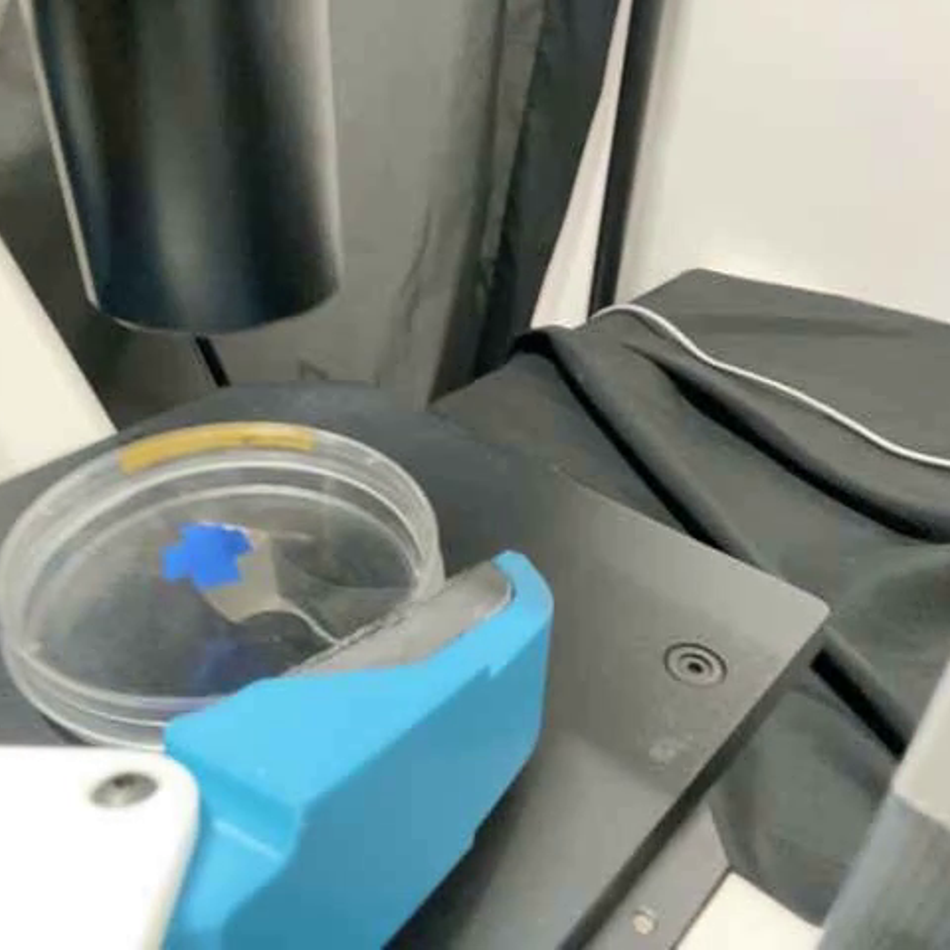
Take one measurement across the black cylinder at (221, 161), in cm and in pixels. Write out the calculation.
True size ≈ 4.3 cm
Edges: (62, 170), (335, 155)
Size in the image = √((335 − 62)² + (170 − 155)²) = 273 px
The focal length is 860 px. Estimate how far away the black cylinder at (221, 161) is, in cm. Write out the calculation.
Distance from the camera = focal length × true size / size in the image = 860 × 4.3 / 273 = 13.5 cm
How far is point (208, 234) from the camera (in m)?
0.14
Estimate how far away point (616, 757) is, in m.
0.16
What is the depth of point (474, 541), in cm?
21.5
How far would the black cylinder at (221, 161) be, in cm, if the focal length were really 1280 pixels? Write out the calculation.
Distance from the camera = focal length × true size / size in the image = 1280 × 4.3 / 273 = 20.2 cm
